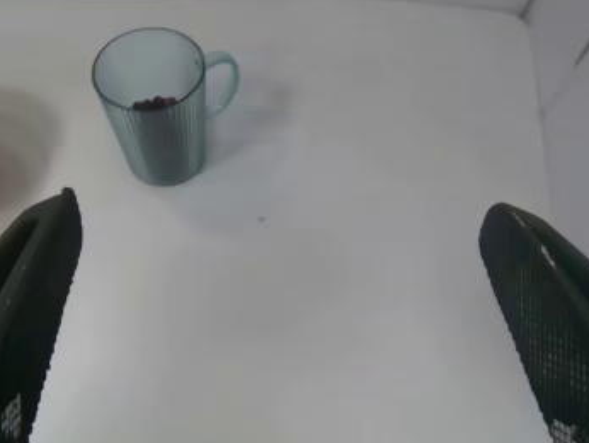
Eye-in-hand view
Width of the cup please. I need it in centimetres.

9.1 centimeters

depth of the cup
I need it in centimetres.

40.2 centimeters

